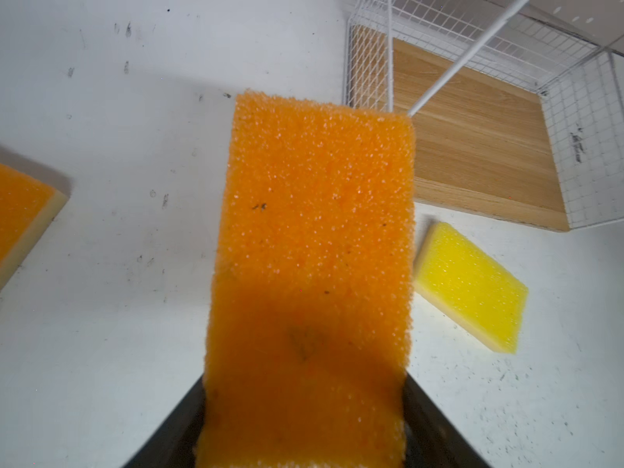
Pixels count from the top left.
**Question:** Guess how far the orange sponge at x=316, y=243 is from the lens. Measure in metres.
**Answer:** The orange sponge at x=316, y=243 sits about 0.084 metres away.

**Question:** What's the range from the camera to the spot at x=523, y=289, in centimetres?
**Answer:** Somewhere near 27.5 centimetres.

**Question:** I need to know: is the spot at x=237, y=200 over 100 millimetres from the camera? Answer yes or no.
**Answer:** no

